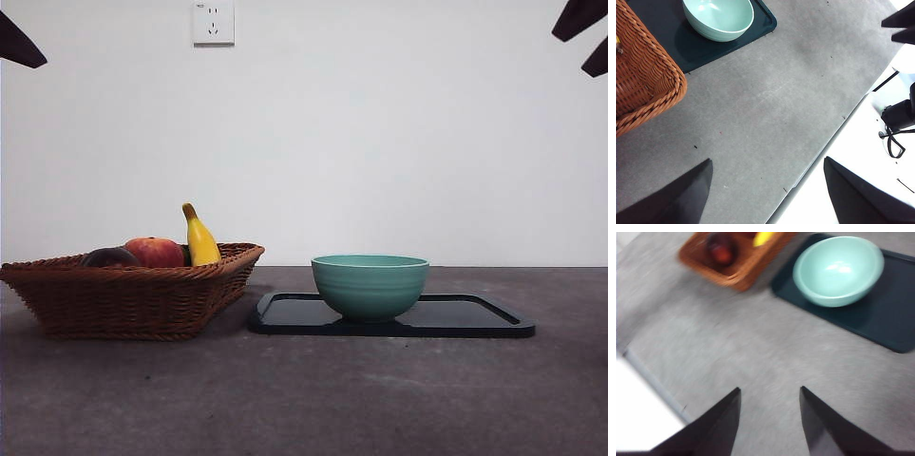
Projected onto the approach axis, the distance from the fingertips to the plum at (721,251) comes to 0.361 m.
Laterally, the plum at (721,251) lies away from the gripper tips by 0.097 m left.
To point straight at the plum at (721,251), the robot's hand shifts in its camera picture up.
